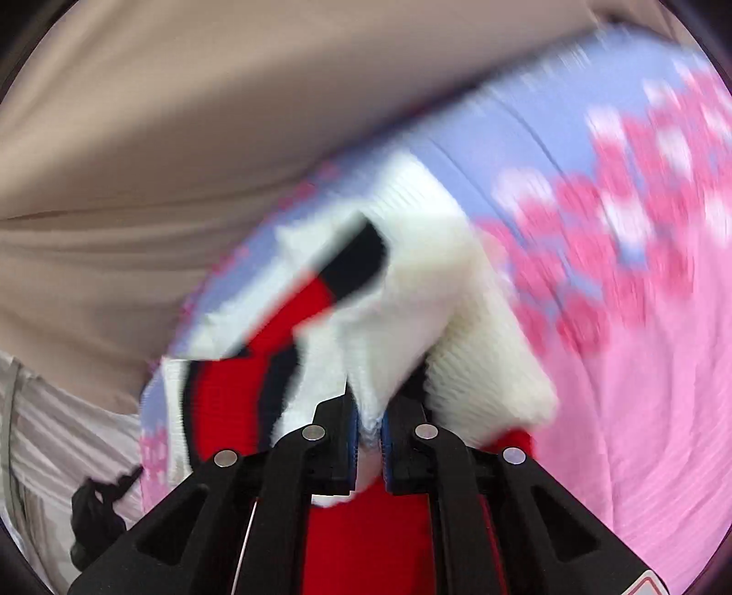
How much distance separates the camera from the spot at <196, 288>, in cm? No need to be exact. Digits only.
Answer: 55
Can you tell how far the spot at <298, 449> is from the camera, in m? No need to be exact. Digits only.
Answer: 0.07
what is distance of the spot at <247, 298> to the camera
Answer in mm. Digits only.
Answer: 367
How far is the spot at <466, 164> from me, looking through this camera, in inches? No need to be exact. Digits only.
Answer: 9
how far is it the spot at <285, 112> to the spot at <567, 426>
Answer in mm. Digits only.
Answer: 398
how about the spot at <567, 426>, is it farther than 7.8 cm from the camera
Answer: yes
